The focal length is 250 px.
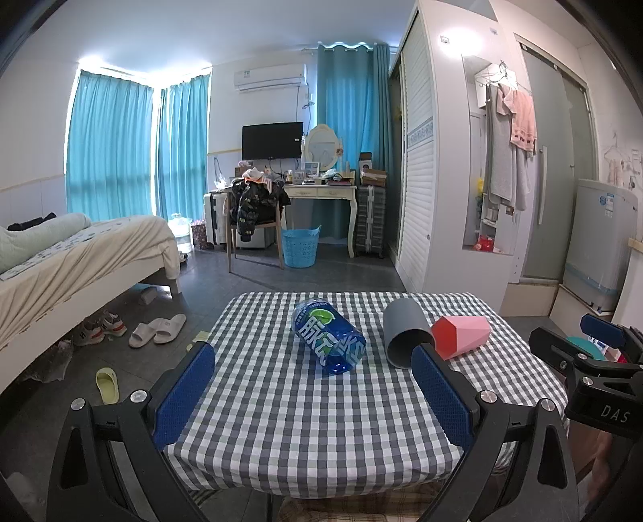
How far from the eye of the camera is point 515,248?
3.714ft

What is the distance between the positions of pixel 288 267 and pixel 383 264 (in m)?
0.889

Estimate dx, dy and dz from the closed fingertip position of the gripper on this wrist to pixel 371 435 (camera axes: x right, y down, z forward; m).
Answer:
(0.064, 0.137, 0.090)

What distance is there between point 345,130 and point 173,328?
8.321 feet

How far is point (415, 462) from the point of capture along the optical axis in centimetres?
17.9

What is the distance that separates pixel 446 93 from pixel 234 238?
7.208ft

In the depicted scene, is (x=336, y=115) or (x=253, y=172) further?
(x=336, y=115)

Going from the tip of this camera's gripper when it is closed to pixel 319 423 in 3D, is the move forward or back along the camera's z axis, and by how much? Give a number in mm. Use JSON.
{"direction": "forward", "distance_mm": 108}

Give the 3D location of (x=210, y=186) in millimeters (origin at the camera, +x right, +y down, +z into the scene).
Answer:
(-1335, -1153, 2896)

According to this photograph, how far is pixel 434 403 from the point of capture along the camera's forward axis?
0.266 feet

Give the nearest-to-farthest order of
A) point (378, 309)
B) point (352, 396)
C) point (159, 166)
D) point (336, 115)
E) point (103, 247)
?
1. point (352, 396)
2. point (378, 309)
3. point (103, 247)
4. point (336, 115)
5. point (159, 166)

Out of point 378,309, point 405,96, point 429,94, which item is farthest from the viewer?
point 405,96

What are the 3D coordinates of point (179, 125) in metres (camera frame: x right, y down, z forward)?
(-1.908, -2.152, 2.686)

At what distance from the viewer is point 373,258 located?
2.446 metres

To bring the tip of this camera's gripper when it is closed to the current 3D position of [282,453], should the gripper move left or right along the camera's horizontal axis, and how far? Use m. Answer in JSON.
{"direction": "left", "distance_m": 0.030}

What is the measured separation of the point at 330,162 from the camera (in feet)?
8.160

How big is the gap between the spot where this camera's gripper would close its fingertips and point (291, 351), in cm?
24.4

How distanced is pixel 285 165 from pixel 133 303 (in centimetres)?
214.2

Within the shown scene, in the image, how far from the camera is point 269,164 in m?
2.670

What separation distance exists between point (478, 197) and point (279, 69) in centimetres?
258.5

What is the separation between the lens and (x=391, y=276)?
80.70 inches

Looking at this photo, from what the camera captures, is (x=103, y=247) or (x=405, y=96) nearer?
(x=103, y=247)

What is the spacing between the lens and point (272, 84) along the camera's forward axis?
7.399 ft

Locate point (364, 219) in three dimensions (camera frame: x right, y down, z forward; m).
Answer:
(0.506, -0.548, 2.342)

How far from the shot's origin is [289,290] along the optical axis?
176.2cm

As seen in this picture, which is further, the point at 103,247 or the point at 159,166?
the point at 159,166

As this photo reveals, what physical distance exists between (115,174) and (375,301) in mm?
3387
